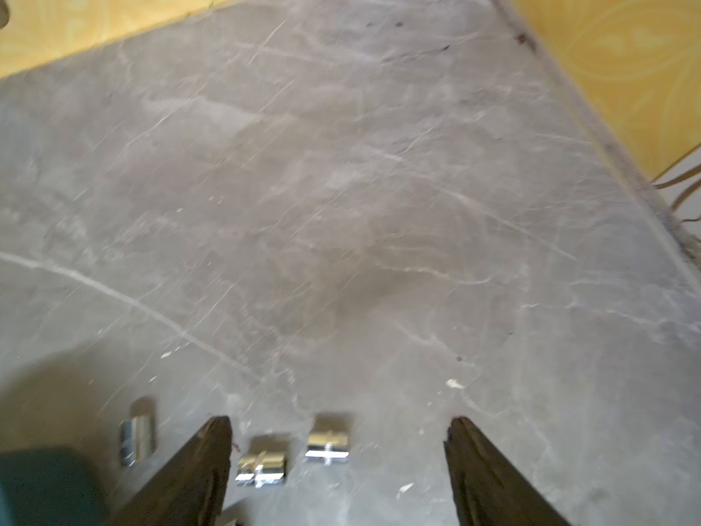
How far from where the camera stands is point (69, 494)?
0.16 meters

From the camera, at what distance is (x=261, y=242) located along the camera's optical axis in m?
0.24

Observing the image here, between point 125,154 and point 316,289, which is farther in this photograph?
point 125,154

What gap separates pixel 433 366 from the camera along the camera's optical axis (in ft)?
0.69

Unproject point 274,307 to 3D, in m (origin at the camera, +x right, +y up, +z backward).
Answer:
(-0.059, -0.032, -0.226)

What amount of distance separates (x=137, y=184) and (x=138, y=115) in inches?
3.12

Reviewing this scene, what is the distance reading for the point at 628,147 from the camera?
26.9 cm

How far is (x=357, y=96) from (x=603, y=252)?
9.39 inches

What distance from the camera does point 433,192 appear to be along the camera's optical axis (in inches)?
10.04

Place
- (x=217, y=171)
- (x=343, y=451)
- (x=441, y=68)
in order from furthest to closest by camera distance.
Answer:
(x=441, y=68) > (x=217, y=171) > (x=343, y=451)

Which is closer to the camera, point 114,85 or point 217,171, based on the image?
point 217,171

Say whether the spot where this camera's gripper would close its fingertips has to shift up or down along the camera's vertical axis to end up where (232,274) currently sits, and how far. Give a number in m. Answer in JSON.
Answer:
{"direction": "up", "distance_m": 0.042}

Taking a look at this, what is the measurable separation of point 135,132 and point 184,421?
261 millimetres

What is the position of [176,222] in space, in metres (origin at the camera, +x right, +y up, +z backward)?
(-0.154, 0.033, -0.250)

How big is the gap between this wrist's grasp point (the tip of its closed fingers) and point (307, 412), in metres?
0.12

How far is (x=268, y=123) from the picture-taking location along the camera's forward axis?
28.2 cm

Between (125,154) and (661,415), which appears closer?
(661,415)

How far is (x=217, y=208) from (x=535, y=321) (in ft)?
0.87

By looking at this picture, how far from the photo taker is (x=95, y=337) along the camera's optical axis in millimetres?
219

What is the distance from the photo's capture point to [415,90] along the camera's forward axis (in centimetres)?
29.0

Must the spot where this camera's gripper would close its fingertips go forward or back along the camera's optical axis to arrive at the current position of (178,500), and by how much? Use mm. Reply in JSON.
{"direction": "back", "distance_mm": 30}

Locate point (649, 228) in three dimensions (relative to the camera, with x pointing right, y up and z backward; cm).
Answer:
(22.8, 2.5, -24.4)

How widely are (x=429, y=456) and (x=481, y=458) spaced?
0.454ft

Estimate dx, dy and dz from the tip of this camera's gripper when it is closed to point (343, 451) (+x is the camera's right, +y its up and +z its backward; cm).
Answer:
(0.2, -6.4, -9.8)

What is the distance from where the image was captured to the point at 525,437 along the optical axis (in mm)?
198

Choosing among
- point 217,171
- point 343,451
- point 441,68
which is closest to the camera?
point 343,451

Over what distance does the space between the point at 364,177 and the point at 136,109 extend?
25.0cm
